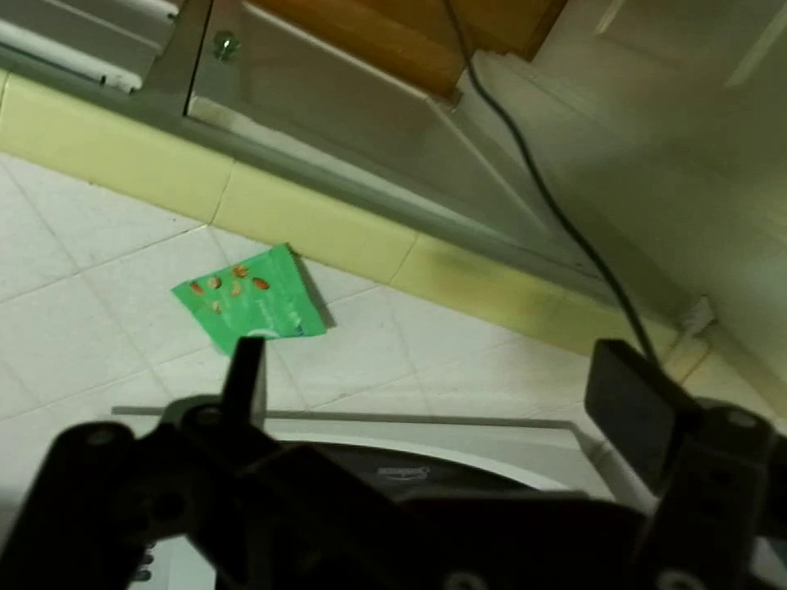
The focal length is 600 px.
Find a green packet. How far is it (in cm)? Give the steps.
Location: (247, 300)
Edges: (203, 328), (305, 287)
Span in pixels = √((305 - 203)² + (328 - 287)²) = 110 px
Real span ≈ 9.4 cm
Depth = focal length × real span / span in pixels = 600 × 9.4 / 110 = 51.3 cm
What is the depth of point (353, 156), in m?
0.602
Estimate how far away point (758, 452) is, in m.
0.106
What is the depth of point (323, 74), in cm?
94.9
